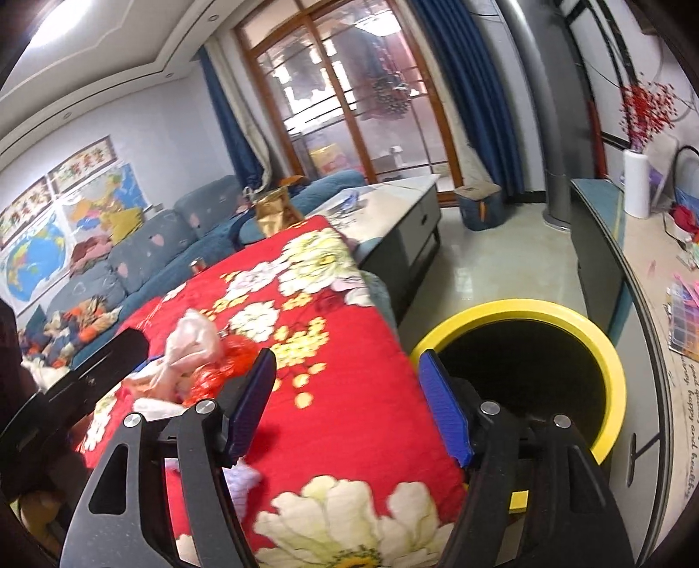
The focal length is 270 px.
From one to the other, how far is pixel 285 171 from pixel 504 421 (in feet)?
9.77

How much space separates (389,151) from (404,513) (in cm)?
251.9

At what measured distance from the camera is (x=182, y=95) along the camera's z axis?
2.35m

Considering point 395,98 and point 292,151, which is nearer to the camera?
point 395,98

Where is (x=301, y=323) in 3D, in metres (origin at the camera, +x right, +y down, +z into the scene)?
(-0.060, 0.048, 0.348)

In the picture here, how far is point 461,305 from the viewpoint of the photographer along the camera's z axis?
1.10 m

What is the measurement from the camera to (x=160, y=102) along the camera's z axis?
2.13 meters

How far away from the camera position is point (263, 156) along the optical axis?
94.17 inches

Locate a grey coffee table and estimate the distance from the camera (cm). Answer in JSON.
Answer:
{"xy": [406, 219], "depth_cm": 110.6}

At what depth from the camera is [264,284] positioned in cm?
48.4

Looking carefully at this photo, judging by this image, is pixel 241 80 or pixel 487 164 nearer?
pixel 487 164

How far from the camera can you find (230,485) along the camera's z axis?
0.479ft

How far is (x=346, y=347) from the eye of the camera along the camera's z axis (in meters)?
0.28

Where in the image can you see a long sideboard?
(647, 271)

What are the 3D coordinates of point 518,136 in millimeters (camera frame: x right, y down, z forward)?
(1193, -1045, 1371)

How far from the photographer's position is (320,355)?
0.941 feet

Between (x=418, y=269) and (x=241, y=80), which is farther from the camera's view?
(x=241, y=80)

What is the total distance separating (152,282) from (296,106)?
86.37 inches

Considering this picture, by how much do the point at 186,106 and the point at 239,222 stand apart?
2.17 m
